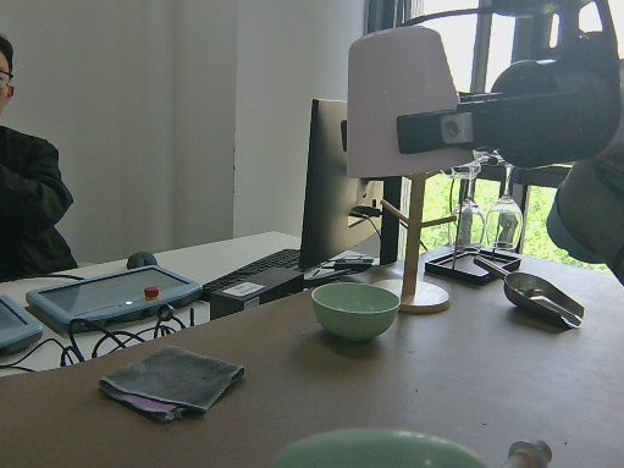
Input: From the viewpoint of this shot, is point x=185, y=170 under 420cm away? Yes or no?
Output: Yes
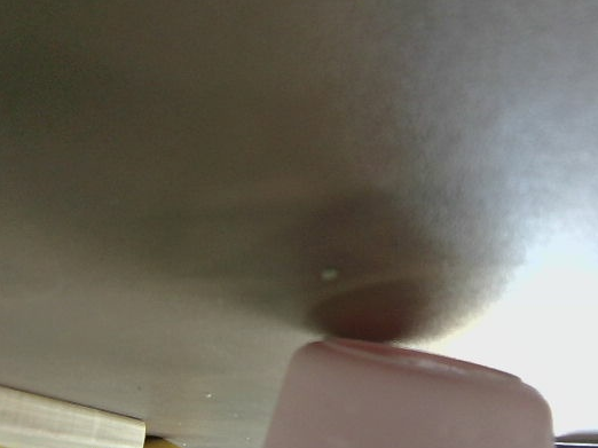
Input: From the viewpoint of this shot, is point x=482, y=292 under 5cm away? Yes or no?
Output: No
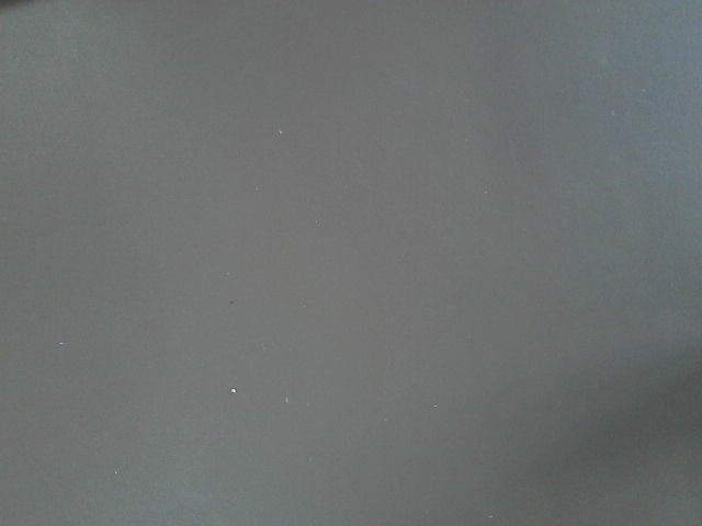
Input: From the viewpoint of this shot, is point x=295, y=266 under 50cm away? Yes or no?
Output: Yes
